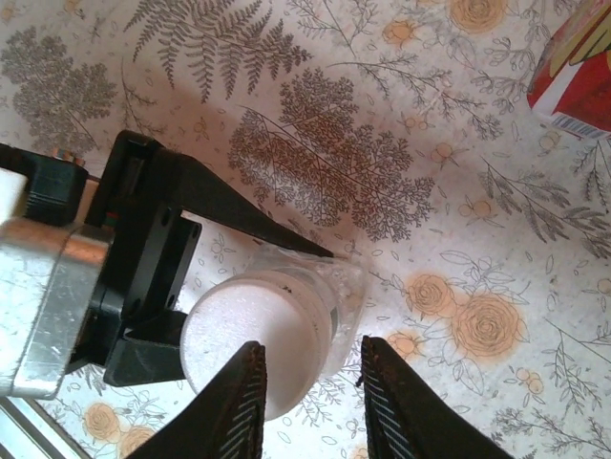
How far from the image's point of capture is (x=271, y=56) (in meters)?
0.279

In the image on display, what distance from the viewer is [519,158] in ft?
0.810

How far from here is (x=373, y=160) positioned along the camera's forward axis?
0.861 ft

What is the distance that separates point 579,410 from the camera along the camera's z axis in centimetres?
23.2

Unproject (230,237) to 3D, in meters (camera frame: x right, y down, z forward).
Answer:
(-0.057, 0.003, 0.276)

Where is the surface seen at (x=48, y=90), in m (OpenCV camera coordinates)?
(-0.218, -0.120, 0.309)

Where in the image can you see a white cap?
[240, 335]

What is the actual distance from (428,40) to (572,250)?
172mm

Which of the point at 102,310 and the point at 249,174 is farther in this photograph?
the point at 249,174

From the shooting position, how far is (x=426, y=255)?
0.253 m

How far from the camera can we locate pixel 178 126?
28.8cm

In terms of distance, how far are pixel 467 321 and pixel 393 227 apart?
3.12 inches

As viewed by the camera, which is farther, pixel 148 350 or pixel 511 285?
pixel 511 285

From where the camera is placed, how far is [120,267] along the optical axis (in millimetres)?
145

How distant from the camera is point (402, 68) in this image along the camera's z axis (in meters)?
0.263

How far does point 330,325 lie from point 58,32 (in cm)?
35.2

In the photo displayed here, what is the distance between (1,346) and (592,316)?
0.294 metres

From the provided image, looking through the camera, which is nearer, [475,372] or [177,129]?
[475,372]
